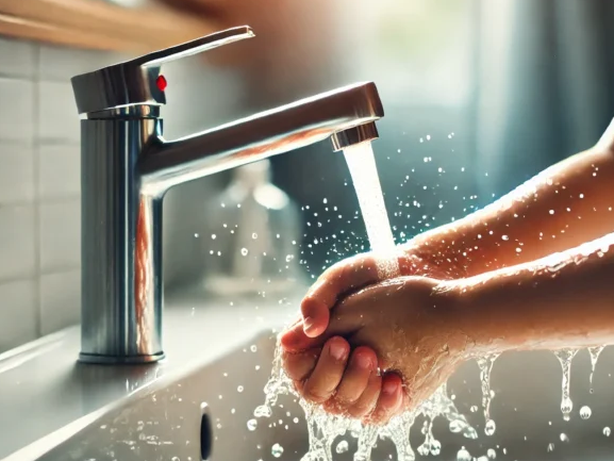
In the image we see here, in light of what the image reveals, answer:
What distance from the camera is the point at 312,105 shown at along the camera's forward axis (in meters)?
0.62

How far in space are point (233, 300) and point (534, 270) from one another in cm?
59

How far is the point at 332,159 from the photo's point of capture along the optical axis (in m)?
1.07

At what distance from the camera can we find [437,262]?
0.69m

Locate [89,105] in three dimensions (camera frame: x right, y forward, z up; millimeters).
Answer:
(-156, 697, 90)

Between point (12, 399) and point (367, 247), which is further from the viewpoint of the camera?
point (367, 247)

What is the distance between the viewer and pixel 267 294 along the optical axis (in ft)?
3.53

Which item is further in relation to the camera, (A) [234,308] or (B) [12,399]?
(A) [234,308]

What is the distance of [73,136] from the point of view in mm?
922

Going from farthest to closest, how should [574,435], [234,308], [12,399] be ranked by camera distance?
[234,308] > [574,435] > [12,399]

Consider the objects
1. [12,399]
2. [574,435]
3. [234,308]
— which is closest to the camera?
[12,399]

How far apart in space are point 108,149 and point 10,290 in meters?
0.19

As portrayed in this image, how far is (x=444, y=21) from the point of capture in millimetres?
1034

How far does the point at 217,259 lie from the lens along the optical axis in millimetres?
1108

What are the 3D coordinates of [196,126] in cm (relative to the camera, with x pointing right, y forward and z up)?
(-12, 103, 11)

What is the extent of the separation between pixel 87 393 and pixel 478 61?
1.94 feet

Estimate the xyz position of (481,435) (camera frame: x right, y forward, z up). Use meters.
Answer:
(0.15, 0.81, -0.18)

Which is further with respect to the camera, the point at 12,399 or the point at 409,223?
the point at 409,223

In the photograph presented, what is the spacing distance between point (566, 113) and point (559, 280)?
617 mm

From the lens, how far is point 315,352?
60 centimetres

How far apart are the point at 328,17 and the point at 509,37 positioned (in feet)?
0.66

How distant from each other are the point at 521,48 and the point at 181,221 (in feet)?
1.44

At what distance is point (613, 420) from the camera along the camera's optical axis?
813mm
